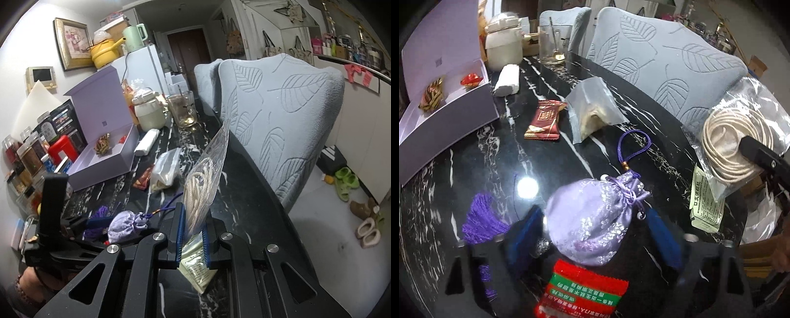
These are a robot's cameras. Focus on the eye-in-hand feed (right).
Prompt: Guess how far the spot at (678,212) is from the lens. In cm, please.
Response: 13.7 cm

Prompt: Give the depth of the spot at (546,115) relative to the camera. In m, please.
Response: 0.173 m

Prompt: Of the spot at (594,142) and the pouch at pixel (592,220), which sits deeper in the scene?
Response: The spot at (594,142)

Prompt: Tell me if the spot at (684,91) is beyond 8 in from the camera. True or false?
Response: True

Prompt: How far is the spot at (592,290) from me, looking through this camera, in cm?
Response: 8.1 cm

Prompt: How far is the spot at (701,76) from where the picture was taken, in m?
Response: 0.212 m

